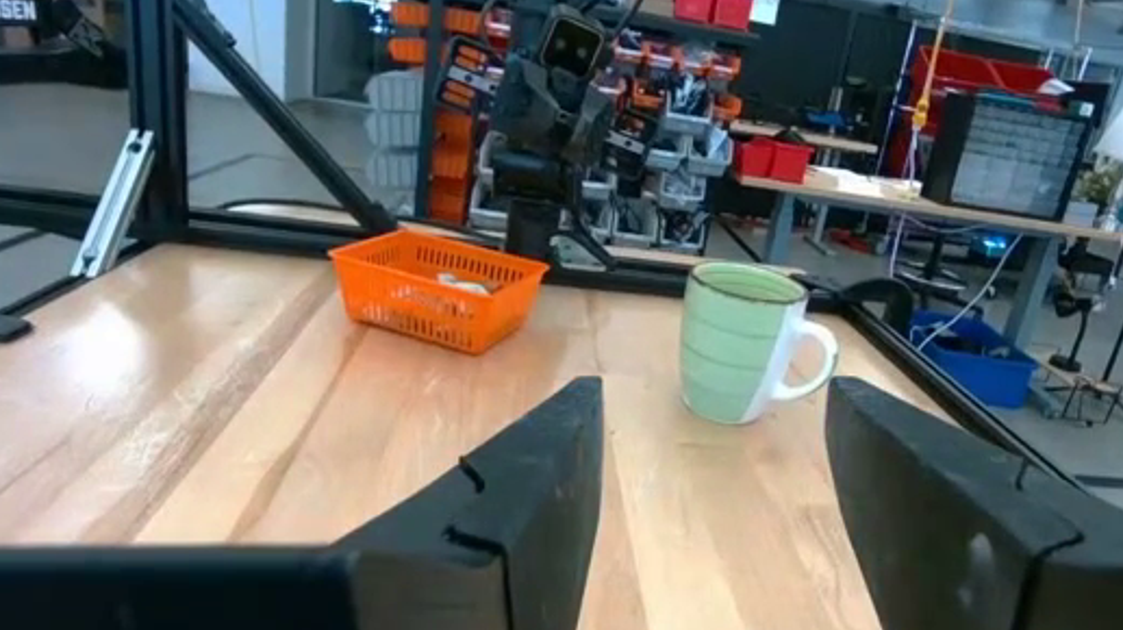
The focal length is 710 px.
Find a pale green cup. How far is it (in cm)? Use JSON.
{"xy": [743, 326], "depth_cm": 48.0}
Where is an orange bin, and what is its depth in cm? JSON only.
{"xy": [396, 298], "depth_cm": 55.0}
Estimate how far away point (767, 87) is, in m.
4.385
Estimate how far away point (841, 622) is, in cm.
34.3
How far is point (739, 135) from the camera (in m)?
2.386
